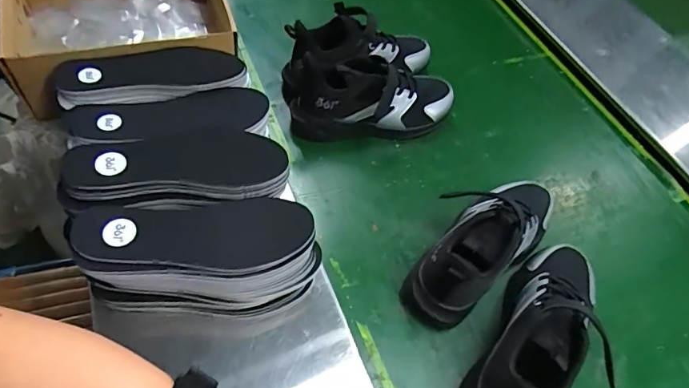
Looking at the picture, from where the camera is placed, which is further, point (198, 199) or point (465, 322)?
point (465, 322)

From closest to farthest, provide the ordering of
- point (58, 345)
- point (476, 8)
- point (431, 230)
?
1. point (58, 345)
2. point (431, 230)
3. point (476, 8)

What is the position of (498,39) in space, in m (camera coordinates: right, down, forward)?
(0.276, -0.277, 0.829)

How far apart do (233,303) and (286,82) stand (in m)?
0.38

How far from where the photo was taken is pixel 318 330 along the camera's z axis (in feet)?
1.56

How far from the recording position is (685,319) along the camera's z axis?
1.825 ft

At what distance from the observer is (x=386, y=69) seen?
618 mm

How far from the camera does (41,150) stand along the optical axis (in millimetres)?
937

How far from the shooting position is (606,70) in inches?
32.27

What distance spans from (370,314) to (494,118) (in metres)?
0.38

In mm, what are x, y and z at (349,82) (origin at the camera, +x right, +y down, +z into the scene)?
(6, -148, 608)

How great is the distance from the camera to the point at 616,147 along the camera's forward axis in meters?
0.72

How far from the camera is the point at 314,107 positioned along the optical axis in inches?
24.27

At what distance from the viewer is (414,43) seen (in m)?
0.72

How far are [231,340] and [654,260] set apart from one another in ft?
1.79

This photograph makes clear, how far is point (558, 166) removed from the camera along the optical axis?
0.68m

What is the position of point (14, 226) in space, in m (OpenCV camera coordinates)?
(-0.792, 0.078, 1.094)

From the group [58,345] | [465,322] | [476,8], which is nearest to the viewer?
[58,345]

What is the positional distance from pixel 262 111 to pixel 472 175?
0.31m

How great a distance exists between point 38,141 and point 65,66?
0.56 metres

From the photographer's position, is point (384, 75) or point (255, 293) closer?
point (255, 293)

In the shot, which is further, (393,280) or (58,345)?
(393,280)

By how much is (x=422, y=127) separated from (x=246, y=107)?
0.27 meters
